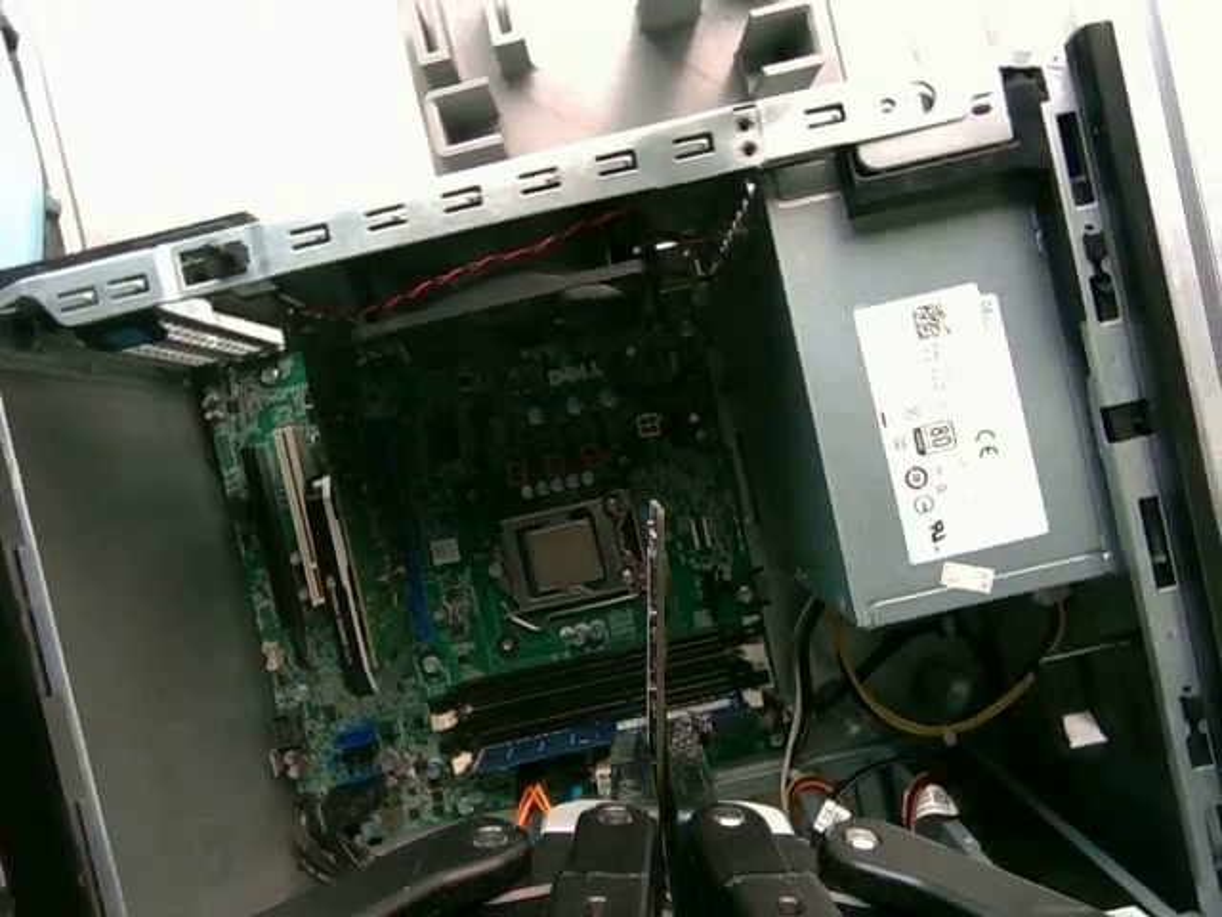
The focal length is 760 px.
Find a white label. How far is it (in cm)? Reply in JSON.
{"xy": [944, 386], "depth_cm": 22.4}
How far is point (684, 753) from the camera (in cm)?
15.0
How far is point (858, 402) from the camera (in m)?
0.224
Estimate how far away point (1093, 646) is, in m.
0.226
